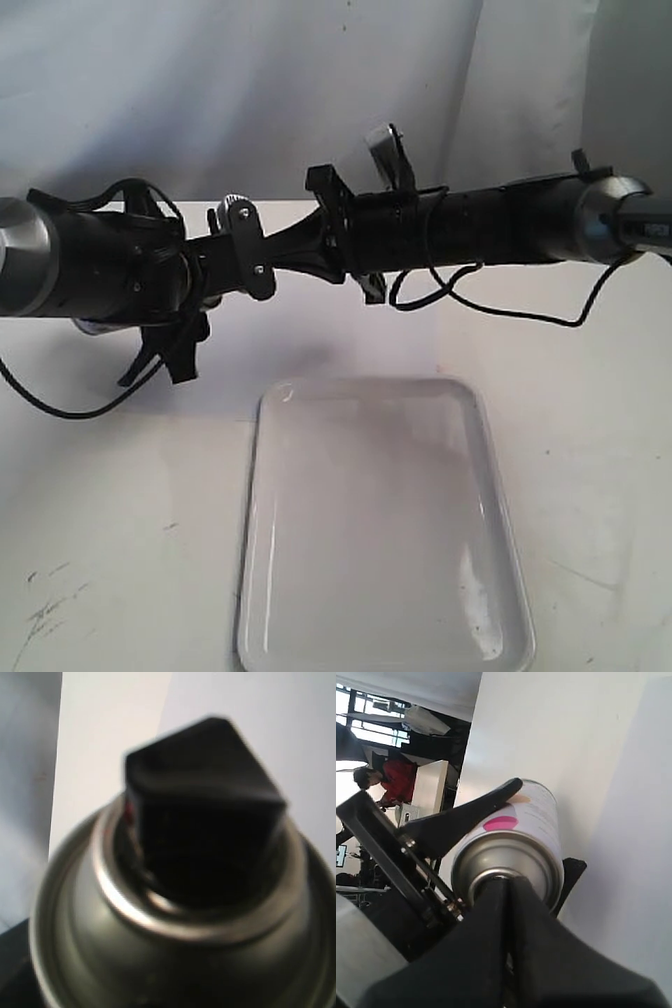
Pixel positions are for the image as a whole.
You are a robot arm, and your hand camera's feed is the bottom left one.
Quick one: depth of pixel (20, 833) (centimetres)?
Roughly 52.0 centimetres.

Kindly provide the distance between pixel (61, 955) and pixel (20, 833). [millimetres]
Roughly 486 millimetres.

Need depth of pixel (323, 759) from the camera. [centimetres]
Roughly 13.8 centimetres.

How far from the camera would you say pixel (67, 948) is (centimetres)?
Roughly 7.7 centimetres.

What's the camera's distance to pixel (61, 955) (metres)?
Roughly 0.077 metres.

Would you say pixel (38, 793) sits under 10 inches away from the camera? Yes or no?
No.

